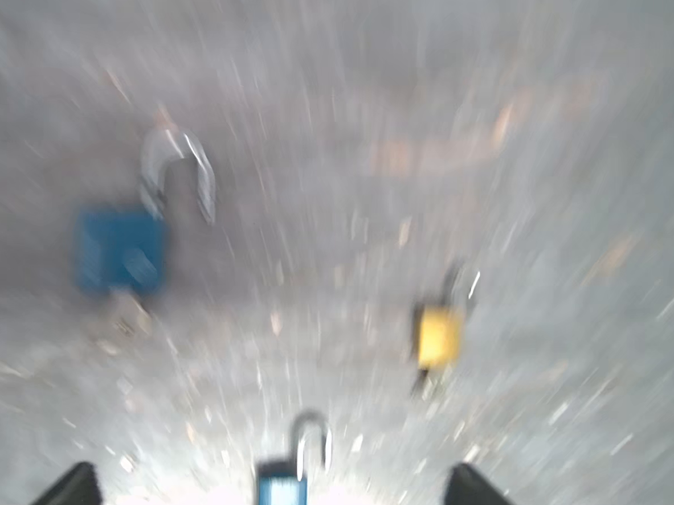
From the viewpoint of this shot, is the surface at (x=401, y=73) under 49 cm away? Yes.
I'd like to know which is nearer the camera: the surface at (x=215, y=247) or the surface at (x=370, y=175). surface at (x=215, y=247)
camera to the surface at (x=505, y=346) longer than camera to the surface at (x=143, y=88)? Yes.
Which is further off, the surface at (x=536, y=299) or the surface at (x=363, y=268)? surface at (x=536, y=299)
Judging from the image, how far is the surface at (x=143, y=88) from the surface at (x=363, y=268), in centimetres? 14.5
